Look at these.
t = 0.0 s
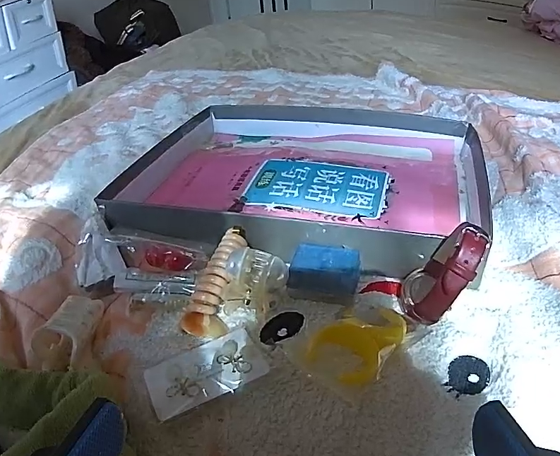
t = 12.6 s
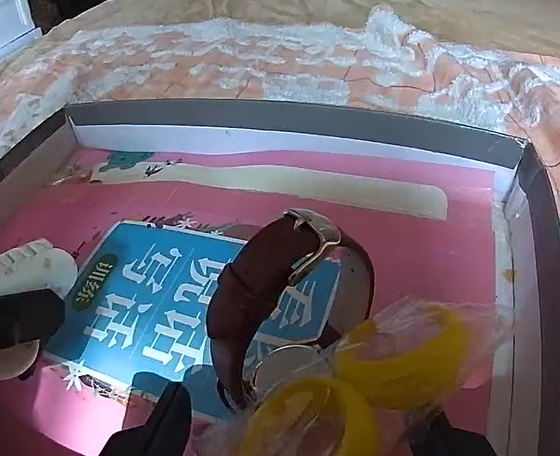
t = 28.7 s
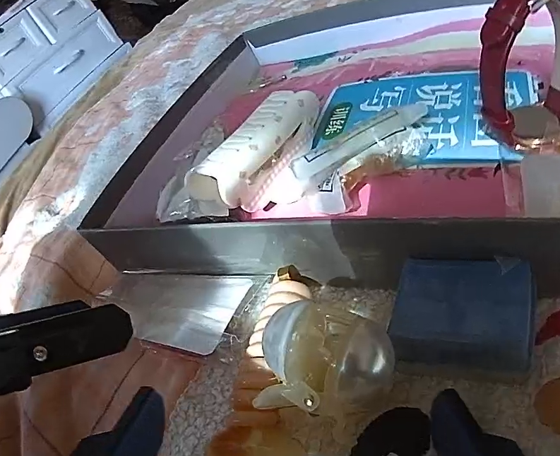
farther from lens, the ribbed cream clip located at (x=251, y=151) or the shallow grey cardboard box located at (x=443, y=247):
ribbed cream clip
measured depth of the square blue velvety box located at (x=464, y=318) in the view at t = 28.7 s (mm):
108
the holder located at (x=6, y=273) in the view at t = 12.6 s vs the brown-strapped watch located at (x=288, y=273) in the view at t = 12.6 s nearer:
brown-strapped watch
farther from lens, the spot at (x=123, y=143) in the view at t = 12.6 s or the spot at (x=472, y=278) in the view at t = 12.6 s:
spot at (x=123, y=143) in the view at t = 12.6 s
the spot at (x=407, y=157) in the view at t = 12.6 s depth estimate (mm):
221
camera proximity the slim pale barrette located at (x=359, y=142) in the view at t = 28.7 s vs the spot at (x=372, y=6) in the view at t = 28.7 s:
slim pale barrette located at (x=359, y=142) in the view at t = 28.7 s
